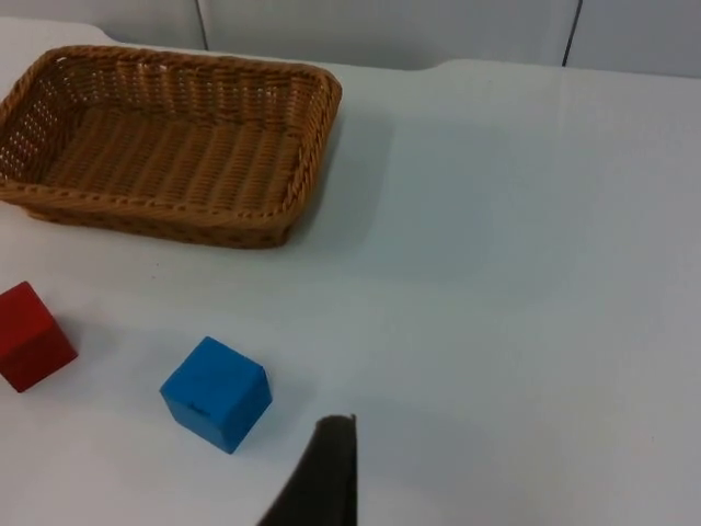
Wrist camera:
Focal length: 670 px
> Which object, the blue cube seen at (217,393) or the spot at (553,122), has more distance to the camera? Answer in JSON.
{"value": "spot at (553,122)"}
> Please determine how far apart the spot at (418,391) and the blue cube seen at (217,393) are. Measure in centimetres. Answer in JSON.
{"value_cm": 14.5}
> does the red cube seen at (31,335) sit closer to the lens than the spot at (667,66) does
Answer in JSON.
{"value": true}
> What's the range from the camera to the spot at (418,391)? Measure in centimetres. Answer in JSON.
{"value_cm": 48.3}
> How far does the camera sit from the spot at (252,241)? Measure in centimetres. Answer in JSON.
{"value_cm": 55.2}
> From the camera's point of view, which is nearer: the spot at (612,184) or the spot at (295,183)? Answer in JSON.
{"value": "spot at (295,183)"}
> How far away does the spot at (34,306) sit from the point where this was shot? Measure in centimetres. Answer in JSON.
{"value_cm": 47.7}
